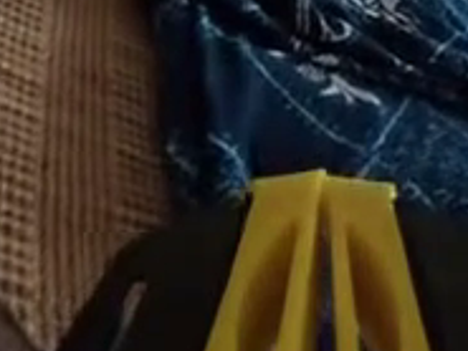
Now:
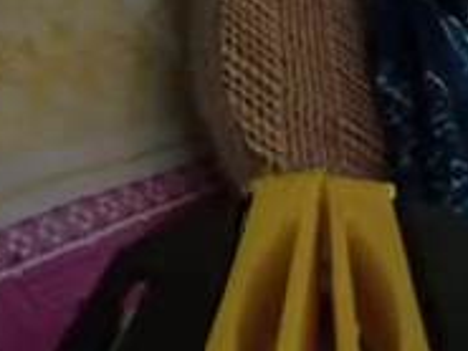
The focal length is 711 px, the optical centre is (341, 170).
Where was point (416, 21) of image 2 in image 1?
[210, 75]
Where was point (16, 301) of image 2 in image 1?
out of view
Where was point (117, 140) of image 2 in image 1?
out of view
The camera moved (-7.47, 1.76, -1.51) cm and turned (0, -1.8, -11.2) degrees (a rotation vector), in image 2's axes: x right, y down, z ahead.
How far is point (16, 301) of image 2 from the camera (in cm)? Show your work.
Same point in image 1: out of view, so can't triangulate
Depth ≈ 15.3 cm
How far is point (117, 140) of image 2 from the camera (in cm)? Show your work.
Same point in image 1: out of view, so can't triangulate
Depth ≈ 20.1 cm
